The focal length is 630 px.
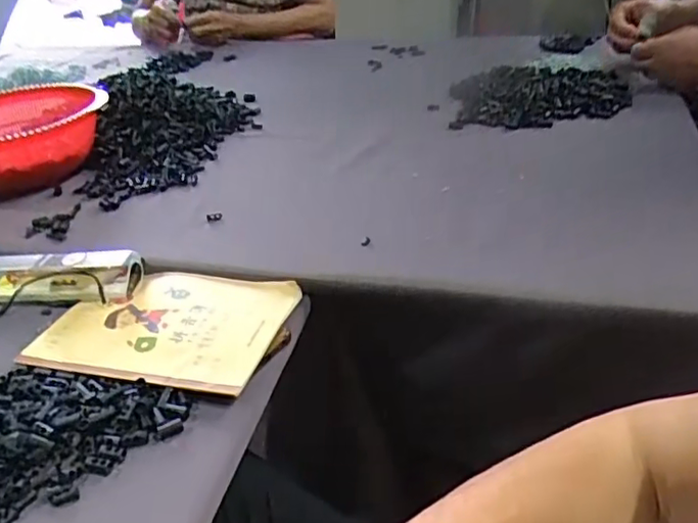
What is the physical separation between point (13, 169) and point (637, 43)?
927mm

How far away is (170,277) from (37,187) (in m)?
0.320

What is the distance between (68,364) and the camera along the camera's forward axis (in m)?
0.512

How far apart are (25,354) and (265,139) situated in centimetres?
48.8

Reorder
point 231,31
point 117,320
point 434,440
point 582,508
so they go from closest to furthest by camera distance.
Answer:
point 582,508
point 117,320
point 434,440
point 231,31

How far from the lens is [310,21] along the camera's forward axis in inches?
65.41

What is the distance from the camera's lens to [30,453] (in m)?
0.425

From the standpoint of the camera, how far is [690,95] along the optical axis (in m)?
1.007

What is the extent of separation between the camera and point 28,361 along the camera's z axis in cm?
51.7

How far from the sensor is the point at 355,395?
663 mm

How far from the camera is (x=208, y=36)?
4.826ft

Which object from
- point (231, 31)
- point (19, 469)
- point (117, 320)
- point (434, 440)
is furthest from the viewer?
point (231, 31)

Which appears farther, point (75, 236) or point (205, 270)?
point (75, 236)

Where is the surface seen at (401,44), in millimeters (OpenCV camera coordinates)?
(112, -473, 1382)

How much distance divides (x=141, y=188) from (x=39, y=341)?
0.294 m

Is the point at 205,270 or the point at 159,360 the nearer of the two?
the point at 159,360

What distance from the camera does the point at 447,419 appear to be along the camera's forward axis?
25.80 inches

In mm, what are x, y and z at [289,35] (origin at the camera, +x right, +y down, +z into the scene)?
(-157, -597, 1656)

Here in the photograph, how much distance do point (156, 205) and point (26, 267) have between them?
0.182 meters

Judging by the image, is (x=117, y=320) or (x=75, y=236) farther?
(x=75, y=236)

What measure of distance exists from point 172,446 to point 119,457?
37 mm

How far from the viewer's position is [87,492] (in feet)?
1.337

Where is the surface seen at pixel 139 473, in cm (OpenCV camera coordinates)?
(-14.3, 14.5, 42.1)
